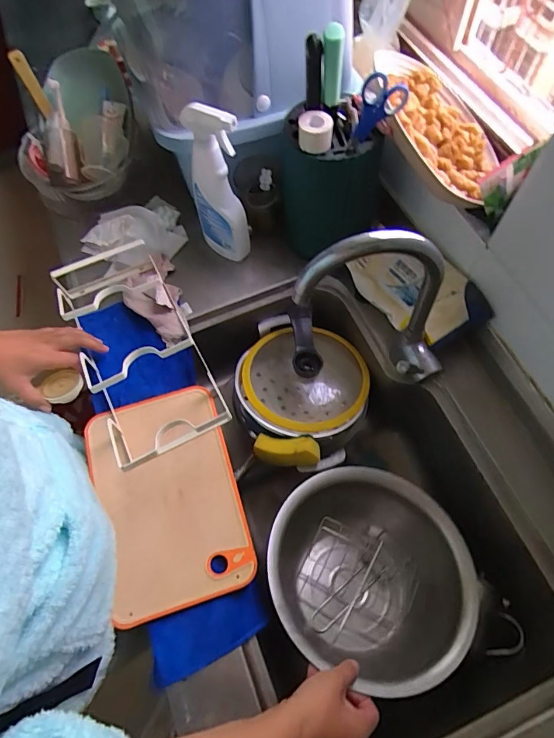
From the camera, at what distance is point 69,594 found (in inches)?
15.33

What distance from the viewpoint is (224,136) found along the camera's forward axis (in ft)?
1.943

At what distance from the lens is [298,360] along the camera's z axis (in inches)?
28.02

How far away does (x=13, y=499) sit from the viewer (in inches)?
11.56

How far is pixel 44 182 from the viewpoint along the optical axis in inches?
31.90

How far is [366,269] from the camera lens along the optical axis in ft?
2.390

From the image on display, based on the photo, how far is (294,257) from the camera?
78.3 centimetres

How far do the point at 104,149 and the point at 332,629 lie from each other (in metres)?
0.952

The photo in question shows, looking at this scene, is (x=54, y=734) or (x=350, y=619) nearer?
(x=54, y=734)

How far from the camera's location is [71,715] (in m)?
0.315

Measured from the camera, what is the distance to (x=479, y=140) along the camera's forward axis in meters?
0.649

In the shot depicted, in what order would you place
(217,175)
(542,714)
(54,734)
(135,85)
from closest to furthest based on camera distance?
(54,734) → (542,714) → (217,175) → (135,85)

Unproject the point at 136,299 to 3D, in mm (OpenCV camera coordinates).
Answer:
(-241, -118, 716)

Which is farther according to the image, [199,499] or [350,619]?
[350,619]

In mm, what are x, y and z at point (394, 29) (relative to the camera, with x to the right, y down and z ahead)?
(206, -593, 741)

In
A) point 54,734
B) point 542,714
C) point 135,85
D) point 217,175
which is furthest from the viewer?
point 135,85

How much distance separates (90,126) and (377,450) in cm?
83.8

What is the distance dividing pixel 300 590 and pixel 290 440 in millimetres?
256

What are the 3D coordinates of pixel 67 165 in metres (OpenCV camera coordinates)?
(-0.386, -0.374, 0.776)

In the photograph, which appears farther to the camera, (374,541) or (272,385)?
(272,385)

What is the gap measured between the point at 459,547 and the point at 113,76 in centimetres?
104.6

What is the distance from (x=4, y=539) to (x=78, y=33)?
127.8 cm

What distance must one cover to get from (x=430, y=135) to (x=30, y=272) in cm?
171.5
